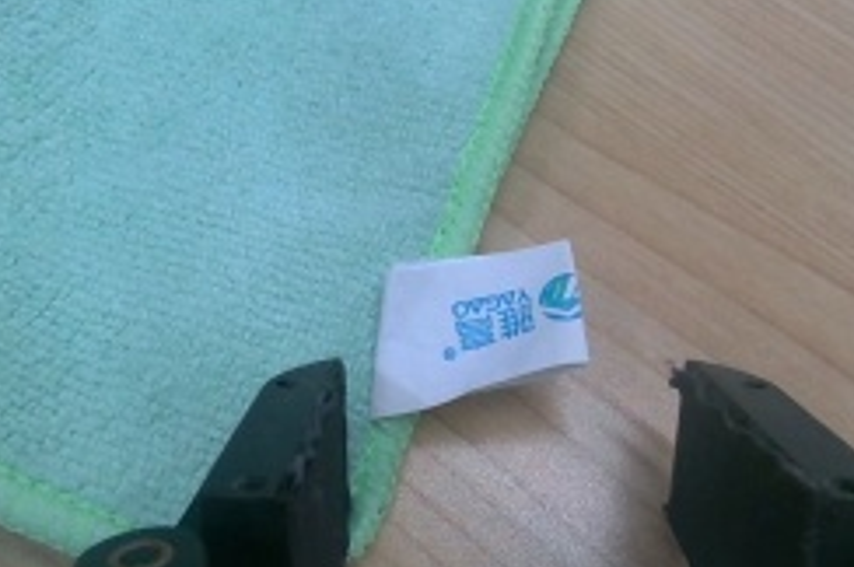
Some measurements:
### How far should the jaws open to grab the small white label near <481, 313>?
1.8 centimetres

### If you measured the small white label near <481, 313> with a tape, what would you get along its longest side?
2.5 centimetres

